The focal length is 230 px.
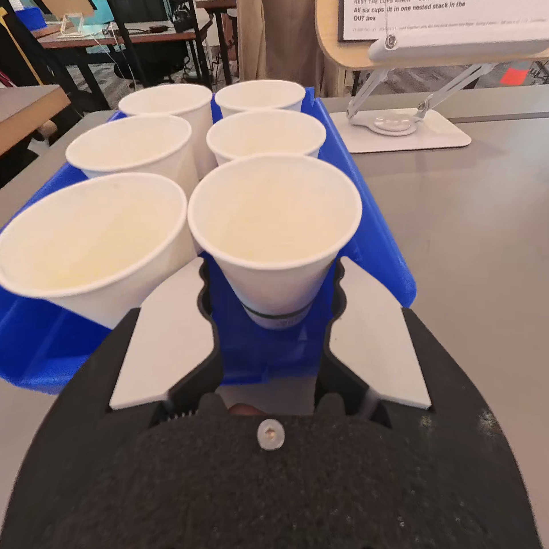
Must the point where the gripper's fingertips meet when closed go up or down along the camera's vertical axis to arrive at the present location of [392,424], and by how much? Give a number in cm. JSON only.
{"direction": "down", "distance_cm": 4.5}

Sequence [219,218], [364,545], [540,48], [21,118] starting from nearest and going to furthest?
[364,545] → [219,218] → [540,48] → [21,118]

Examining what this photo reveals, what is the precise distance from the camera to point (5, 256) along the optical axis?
0.106 metres

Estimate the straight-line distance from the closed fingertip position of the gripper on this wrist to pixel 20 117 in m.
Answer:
0.592

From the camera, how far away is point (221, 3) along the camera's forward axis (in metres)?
1.523

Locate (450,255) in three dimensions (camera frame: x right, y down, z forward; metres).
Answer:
(0.183, -0.020, 0.240)

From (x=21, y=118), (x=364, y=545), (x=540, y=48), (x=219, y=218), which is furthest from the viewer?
(x=21, y=118)

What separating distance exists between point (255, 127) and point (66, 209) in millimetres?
142

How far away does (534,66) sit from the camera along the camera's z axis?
269.1 cm

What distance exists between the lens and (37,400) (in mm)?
170

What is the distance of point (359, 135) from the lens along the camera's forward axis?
405 mm

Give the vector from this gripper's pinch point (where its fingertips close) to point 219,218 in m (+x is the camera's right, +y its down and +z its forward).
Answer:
(-0.031, -0.023, -0.011)

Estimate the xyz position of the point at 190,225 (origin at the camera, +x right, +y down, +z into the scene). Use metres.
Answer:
(-0.040, -0.023, 0.109)

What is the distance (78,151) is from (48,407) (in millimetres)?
186

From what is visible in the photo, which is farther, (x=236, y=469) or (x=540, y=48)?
(x=540, y=48)

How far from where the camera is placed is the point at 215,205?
0.131 metres

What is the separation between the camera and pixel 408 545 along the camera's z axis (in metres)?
0.036

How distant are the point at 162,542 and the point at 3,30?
1.391 meters

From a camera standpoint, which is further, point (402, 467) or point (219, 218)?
point (219, 218)

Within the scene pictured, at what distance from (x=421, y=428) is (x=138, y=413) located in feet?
0.221

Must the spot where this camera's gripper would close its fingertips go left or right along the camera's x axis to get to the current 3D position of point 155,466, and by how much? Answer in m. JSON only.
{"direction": "left", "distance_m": 0.022}

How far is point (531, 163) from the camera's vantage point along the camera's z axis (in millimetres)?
339

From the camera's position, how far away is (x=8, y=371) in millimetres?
124

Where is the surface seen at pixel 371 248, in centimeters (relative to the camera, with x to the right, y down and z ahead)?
(5.4, -1.5, 12.9)

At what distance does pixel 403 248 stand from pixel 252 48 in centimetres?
150.2

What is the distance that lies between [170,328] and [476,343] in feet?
0.743

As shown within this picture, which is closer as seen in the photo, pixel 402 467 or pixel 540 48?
pixel 402 467
